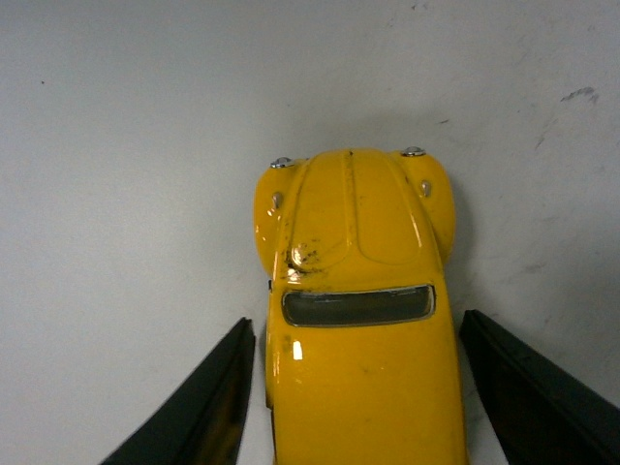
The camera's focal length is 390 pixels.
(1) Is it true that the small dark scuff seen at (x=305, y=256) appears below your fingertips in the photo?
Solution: No.
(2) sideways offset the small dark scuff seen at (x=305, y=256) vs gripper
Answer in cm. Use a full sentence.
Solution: I need to move sideways to line up with the small dark scuff seen at (x=305, y=256), and the move is 0.9 cm left.
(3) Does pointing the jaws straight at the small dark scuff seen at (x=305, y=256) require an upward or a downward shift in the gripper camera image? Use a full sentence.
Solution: To point straight at the small dark scuff seen at (x=305, y=256), the robot's hand shifts in its camera picture up.
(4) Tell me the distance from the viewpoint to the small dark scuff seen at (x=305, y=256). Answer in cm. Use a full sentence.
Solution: The small dark scuff seen at (x=305, y=256) lies at roughly 8.5 cm from the camera.
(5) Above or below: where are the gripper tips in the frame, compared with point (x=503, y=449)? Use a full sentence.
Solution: The gripper tips appear above point (x=503, y=449) in the frame.
